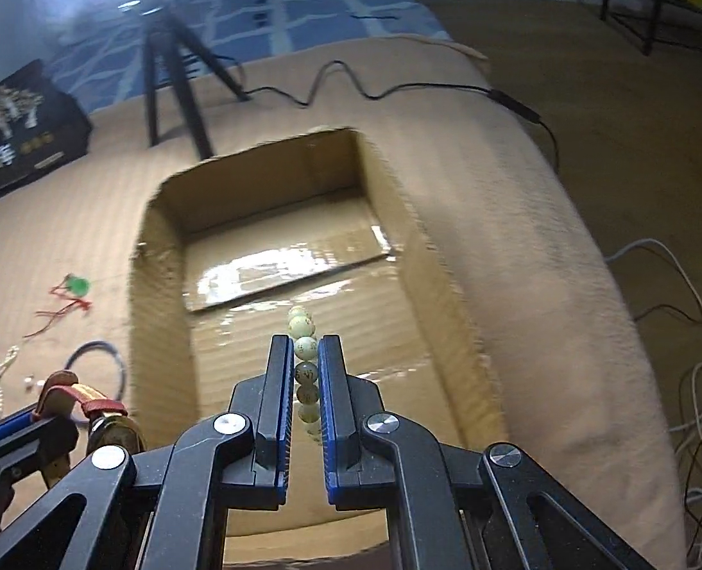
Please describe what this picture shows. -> A two-fingered gripper holds a string of pale round beads over an open box, with a tripod, cables and small trinkets nearby.
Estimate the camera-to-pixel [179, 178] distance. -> ~26.7 cm
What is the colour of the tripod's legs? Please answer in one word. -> Black
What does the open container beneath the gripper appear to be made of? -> Cardboard and clear tape
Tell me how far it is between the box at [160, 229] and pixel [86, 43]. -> ~97.0 cm
